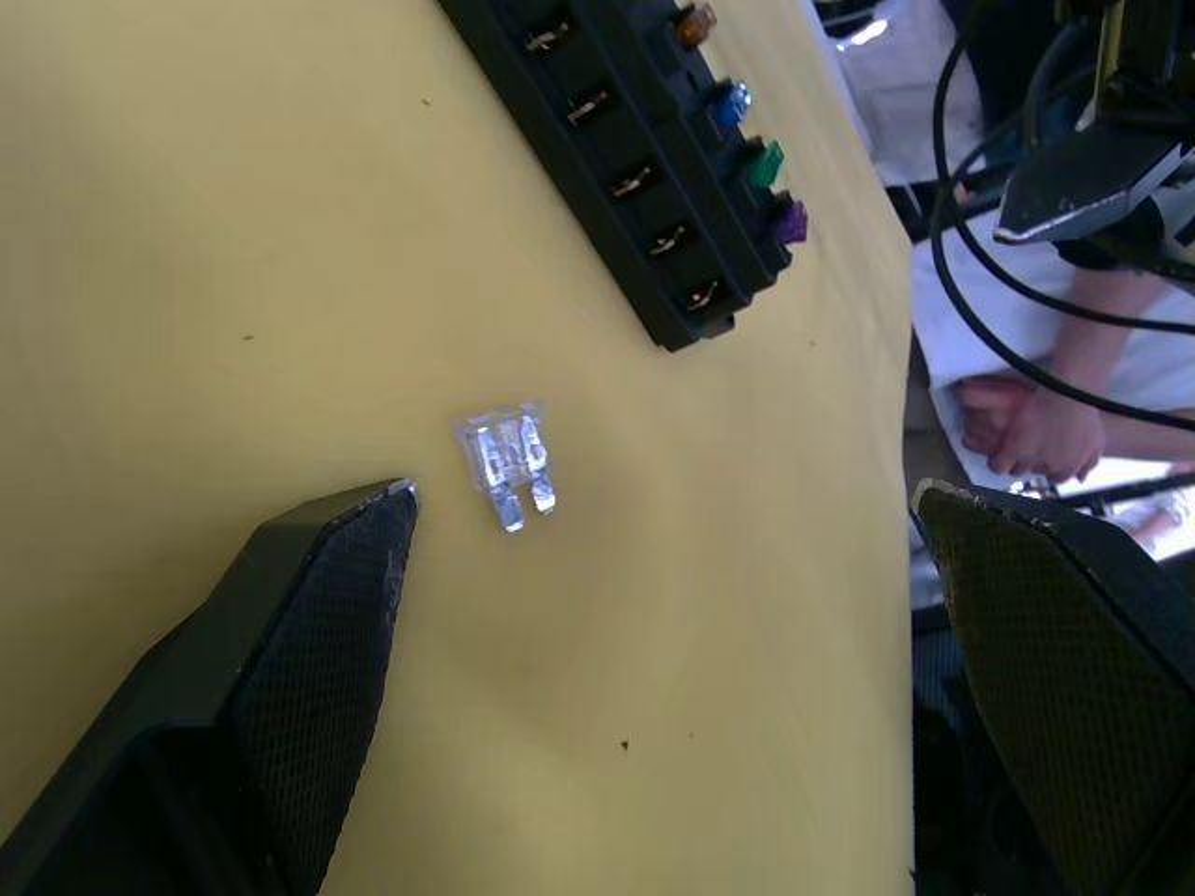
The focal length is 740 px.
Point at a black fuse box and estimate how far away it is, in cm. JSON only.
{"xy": [611, 101], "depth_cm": 16.1}
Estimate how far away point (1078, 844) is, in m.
0.068
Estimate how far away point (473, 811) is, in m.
0.094
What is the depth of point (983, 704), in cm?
8.5
